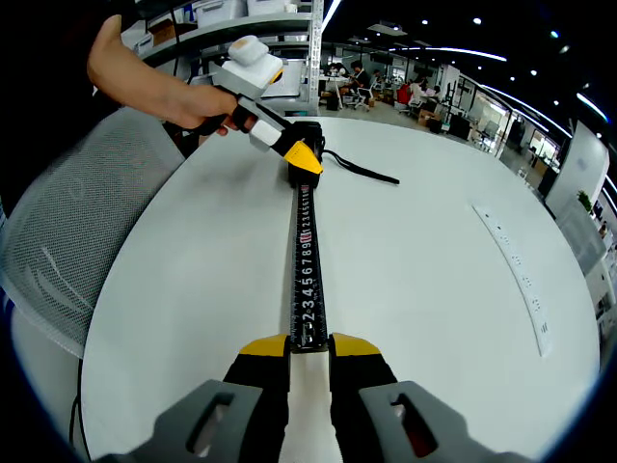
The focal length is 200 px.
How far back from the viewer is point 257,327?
0.501ft

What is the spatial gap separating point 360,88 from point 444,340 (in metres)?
4.568

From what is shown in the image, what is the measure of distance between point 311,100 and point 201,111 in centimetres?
89.7

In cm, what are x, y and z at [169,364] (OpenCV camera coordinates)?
(-12.2, 10.8, 11.7)

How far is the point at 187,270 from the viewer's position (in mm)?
184

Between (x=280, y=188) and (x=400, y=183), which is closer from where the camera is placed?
(x=280, y=188)

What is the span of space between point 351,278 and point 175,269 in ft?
0.605

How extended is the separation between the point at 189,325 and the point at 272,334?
77 mm

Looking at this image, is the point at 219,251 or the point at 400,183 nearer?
the point at 219,251

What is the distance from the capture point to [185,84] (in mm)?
169

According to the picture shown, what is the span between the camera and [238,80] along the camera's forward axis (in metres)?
0.182

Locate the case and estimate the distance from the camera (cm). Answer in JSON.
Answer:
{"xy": [311, 133], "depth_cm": 24.3}

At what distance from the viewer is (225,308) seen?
16.1 cm

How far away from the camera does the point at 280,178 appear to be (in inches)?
11.83

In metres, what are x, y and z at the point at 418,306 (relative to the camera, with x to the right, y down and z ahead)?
(0.103, 0.065, 0.169)

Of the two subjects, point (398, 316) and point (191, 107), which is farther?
point (191, 107)

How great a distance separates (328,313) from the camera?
16.5 cm

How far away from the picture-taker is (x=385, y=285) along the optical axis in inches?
7.26
